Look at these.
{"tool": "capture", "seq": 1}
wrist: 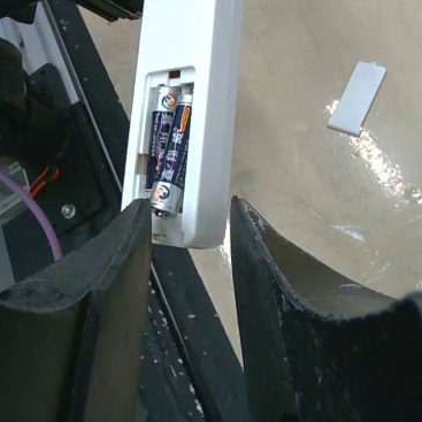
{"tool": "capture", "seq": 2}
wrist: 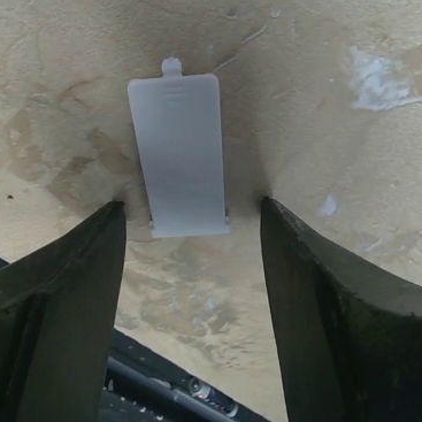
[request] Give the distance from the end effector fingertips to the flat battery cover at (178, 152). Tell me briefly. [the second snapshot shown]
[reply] Looks like 0.023 m.
